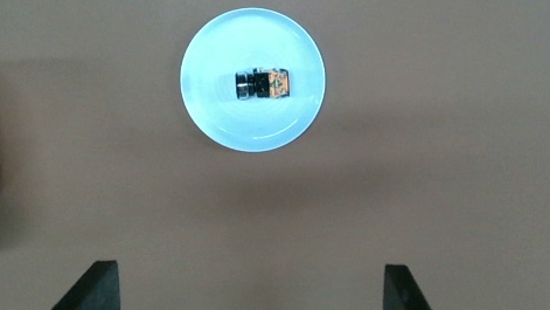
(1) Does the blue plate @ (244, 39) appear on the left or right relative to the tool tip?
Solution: To center on the blue plate @ (244, 39), the arm must translate left.
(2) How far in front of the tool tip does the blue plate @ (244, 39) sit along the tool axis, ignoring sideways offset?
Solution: In the pointing direction, the distance still to close between the jaws and the blue plate @ (244, 39) is 43.6 cm.
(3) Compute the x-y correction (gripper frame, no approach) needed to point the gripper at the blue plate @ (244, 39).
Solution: Aligning the claw with the blue plate @ (244, 39) in the gripper frame takes 3.8 cm left and 10.2 cm up.
